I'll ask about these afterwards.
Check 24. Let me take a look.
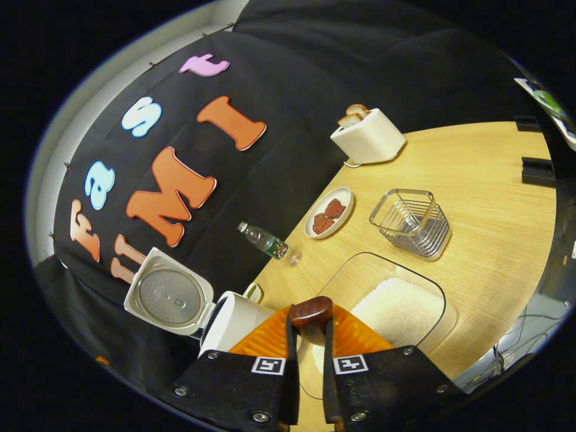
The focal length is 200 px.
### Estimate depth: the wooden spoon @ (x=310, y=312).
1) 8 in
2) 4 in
2) 4 in

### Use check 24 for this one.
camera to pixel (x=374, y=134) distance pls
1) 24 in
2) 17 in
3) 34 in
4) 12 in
2) 17 in

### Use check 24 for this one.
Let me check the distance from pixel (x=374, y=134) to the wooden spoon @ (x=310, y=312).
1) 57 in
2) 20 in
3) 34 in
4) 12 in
2) 20 in

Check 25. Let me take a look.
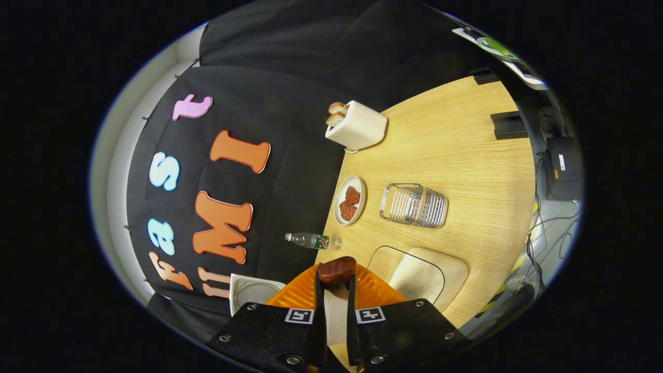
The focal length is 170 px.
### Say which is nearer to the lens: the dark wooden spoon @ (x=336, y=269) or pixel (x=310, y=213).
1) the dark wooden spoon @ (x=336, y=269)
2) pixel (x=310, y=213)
1) the dark wooden spoon @ (x=336, y=269)

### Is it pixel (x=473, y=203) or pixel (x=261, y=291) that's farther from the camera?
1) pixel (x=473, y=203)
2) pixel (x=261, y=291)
2) pixel (x=261, y=291)

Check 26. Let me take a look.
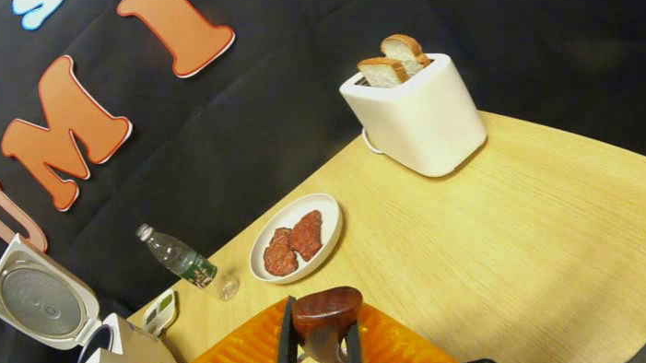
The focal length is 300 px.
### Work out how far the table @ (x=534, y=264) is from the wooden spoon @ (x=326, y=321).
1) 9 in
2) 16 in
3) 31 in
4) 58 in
1) 9 in

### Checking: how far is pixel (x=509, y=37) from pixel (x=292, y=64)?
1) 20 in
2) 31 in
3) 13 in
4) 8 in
1) 20 in

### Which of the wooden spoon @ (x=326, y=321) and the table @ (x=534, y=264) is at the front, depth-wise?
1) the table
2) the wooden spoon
2) the wooden spoon

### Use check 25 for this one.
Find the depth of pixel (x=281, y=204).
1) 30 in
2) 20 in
1) 30 in

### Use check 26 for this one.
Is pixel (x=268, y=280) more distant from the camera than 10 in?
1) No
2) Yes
2) Yes

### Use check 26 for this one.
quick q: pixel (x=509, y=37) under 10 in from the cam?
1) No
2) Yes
1) No

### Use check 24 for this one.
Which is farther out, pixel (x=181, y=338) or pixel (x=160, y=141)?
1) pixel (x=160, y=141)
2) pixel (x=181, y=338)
2) pixel (x=181, y=338)

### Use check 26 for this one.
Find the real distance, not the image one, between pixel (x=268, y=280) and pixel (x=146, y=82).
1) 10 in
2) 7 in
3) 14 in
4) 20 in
4) 20 in

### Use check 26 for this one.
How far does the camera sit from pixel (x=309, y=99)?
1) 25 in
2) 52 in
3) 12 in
1) 25 in

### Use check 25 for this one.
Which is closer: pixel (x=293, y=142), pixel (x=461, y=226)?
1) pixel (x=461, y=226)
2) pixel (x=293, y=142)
1) pixel (x=461, y=226)

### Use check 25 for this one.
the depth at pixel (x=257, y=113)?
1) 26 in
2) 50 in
1) 26 in

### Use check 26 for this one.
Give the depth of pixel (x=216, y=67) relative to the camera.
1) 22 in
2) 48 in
1) 22 in

